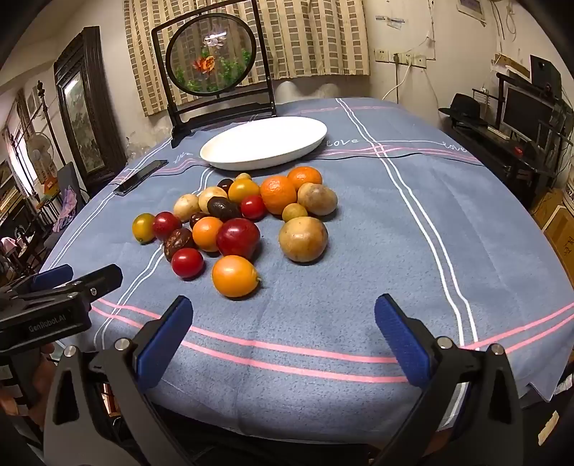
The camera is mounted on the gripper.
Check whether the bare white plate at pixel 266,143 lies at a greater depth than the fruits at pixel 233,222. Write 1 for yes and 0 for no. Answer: 1
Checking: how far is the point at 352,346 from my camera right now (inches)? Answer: 5.0 inches.
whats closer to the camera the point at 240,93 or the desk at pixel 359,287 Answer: The desk at pixel 359,287.
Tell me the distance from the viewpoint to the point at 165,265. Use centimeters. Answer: 22.5 centimeters.
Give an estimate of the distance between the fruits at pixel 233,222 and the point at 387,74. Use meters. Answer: 1.340 meters.
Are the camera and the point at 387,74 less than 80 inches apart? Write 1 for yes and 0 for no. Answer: 1
